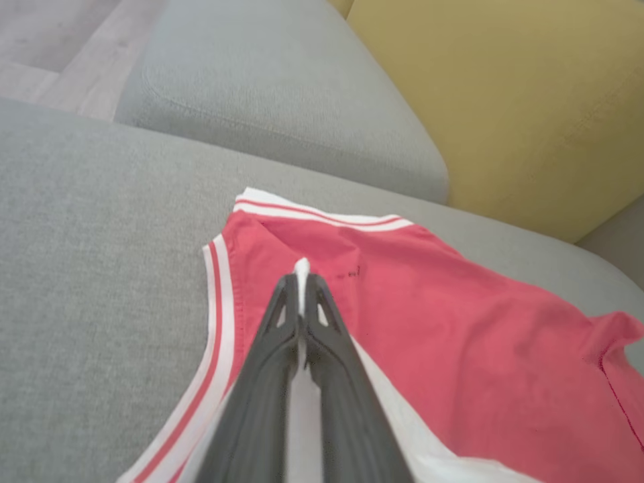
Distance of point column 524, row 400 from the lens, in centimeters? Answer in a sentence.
From where the picture was taken, point column 524, row 400 is about 21.1 centimeters away.

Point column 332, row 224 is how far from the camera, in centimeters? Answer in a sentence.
Seen from the camera, point column 332, row 224 lies at a depth of 24.1 centimeters.

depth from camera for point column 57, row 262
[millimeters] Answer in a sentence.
The estimated depth of point column 57, row 262 from the camera is 168 millimeters.

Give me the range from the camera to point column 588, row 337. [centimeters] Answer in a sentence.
The distance from the camera to point column 588, row 337 is 30.5 centimeters.

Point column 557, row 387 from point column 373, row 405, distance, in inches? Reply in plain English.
Straight-line distance, point column 557, row 387 to point column 373, row 405: 9.8 inches.

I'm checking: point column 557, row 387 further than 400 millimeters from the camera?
no

